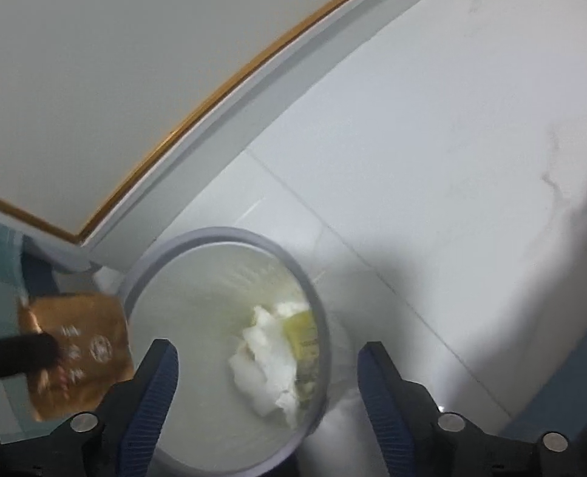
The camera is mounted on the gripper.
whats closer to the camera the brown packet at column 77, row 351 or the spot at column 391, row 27 the brown packet at column 77, row 351
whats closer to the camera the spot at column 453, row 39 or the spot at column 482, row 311 the spot at column 482, row 311
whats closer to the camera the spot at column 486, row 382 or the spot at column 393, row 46 the spot at column 486, row 382
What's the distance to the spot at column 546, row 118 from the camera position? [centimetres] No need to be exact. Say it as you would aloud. forty-six centimetres
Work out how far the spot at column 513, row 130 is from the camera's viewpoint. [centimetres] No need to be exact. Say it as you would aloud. forty-eight centimetres
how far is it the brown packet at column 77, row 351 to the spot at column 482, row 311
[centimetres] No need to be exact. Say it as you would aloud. forty-three centimetres
